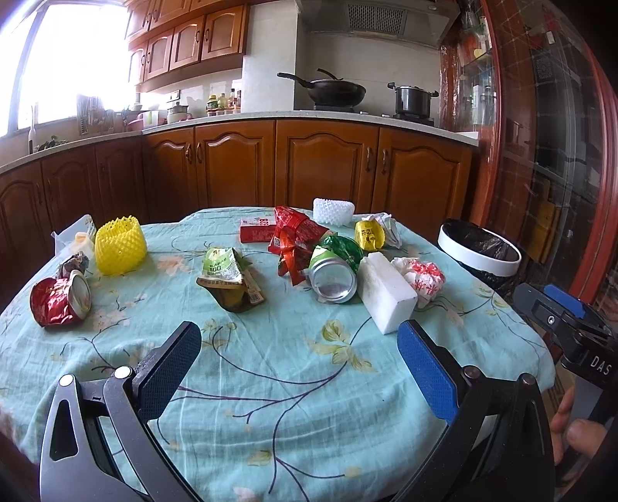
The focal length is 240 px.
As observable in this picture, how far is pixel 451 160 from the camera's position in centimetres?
81.8

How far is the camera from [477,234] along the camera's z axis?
45.1 cm

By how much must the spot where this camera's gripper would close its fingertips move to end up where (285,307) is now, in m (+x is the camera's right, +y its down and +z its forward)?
(-0.012, 0.024, 0.125)

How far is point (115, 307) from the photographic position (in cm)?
22.6

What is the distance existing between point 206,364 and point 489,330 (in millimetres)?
312

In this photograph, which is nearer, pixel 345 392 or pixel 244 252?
pixel 345 392

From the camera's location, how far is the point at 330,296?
10.35 inches

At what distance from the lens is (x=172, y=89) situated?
1.440 meters

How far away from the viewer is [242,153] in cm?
104.0

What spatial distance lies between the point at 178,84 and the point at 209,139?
105.4 cm

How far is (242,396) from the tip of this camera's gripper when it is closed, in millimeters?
87

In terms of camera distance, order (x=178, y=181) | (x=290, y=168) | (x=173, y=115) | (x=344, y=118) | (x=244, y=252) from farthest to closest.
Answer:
(x=173, y=115) → (x=178, y=181) → (x=290, y=168) → (x=344, y=118) → (x=244, y=252)

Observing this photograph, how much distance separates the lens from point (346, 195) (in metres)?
1.015

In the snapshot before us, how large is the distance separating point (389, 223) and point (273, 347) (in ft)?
0.930

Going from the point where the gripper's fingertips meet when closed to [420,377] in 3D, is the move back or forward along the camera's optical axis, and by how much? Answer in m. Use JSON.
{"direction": "back", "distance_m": 0.050}

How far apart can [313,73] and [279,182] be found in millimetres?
798

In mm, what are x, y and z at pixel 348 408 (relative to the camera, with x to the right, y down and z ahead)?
(38, 114, 147)

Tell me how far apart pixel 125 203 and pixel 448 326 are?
1536 millimetres

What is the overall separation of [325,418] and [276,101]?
1407 millimetres

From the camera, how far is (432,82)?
3.422ft

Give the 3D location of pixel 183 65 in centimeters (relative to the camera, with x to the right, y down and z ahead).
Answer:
(-76.2, -126.3, 108.6)

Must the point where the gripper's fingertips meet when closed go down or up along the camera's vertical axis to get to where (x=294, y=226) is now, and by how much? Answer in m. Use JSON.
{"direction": "up", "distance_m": 0.072}

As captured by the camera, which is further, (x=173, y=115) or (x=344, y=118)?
(x=173, y=115)

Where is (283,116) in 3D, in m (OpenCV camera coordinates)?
(-0.060, -0.594, 0.910)

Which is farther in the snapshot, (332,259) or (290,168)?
(290,168)

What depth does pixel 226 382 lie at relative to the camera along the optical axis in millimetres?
164

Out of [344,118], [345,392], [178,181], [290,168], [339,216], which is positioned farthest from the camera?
[178,181]
